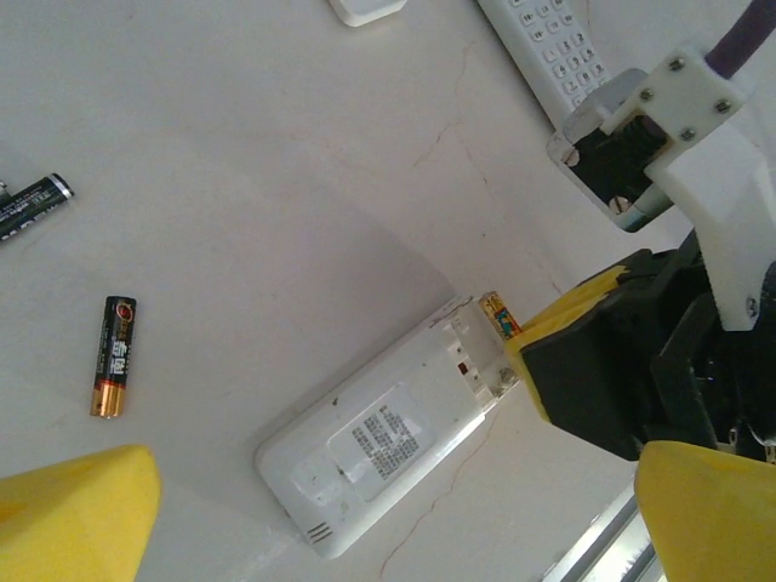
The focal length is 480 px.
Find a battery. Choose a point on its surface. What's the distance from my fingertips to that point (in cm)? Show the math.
Where the fingertips would meet: at (396, 467), depth ≈ 9.4 cm
Battery: at (114, 352), depth ≈ 16.9 cm
Forward = object depth − fingertip depth = 16.9 − 9.4 = 7.5 cm
Right of the fingertips ≈ -10.0 cm
Down from the fingertips ≈ -1.3 cm
Total distance = √(forward² + right² + down²) = √(7.5² + (-10.0)² + (-1.3)²) = 12.6 cm
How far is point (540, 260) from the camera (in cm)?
26.9
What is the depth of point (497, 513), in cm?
23.5
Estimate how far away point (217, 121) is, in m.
0.20
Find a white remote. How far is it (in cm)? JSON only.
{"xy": [553, 53], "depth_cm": 26.5}
